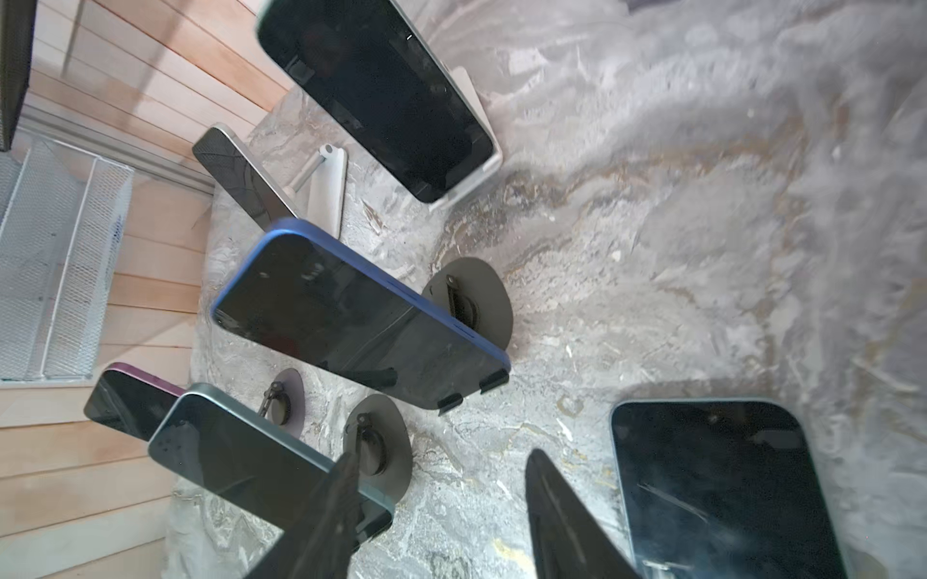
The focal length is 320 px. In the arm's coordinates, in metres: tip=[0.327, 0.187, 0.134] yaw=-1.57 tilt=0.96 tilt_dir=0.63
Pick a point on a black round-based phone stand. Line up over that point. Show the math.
Black round-based phone stand: at (465, 288)
Where the gripper would land: (436, 468)
Gap right in the image ≈ -0.072 m (measured in the arm's xy plane; from this camera angle, the point appears right of the landing spot)
Gap up in the image ≈ 0.084 m
Image right, in the arm's axes = (cos(yaw), sin(yaw)) = (cos(-1.57), sin(-1.57)) = (0.001, -1.000)
Image up, in the arm's axes = (-sin(yaw), cos(yaw)) = (1.000, 0.001)
Move = gap right × image right + gap up × image up = -0.072 × (0.001, -1.000) + 0.084 × (1.000, 0.001) = (0.084, 0.072) m
New position = tip + move = (0.327, 0.187) + (0.084, 0.072) = (0.411, 0.259) m
Distance to move = √(0.084² + 0.072²) = 0.111 m
Lined up to begin with (within 0.02 m)? 0.111 ≥ 0.02, so no
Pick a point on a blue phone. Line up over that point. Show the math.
Blue phone: at (307, 298)
Where the gripper would land: (436, 468)
Gap right in the image ≈ -0.060 m
Gap up in the image ≈ 0.054 m
Image right, in the arm's axes = (cos(yaw), sin(yaw)) = (cos(-1.57), sin(-1.57)) = (0.001, -1.000)
Image up, in the arm's axes = (-sin(yaw), cos(yaw)) = (1.000, 0.001)
Move = gap right × image right + gap up × image up = -0.060 × (0.001, -1.000) + 0.054 × (1.000, 0.001) = (0.054, 0.060) m
New position = tip + move = (0.327, 0.187) + (0.054, 0.060) = (0.381, 0.247) m
Distance to move = √(0.054² + 0.060²) = 0.081 m
Lined up to begin with (within 0.02 m)? 0.081 ≥ 0.02, so no
